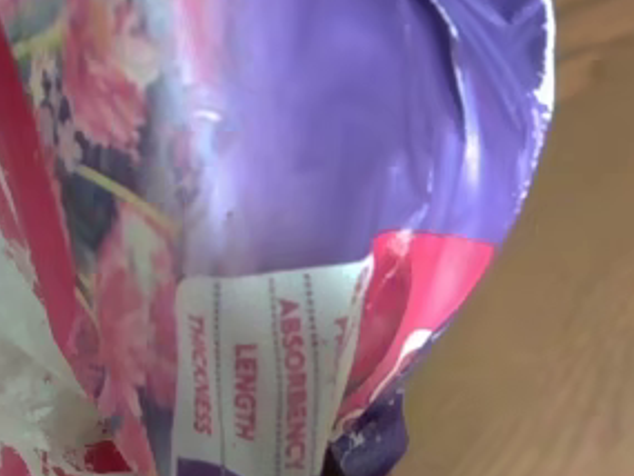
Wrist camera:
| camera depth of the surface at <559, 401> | 38.2 cm |
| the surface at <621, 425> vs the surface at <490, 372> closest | the surface at <490, 372> |
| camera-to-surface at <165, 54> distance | 6.6 cm |
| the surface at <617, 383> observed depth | 41.9 cm |
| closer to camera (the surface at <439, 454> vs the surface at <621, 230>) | the surface at <439, 454> |
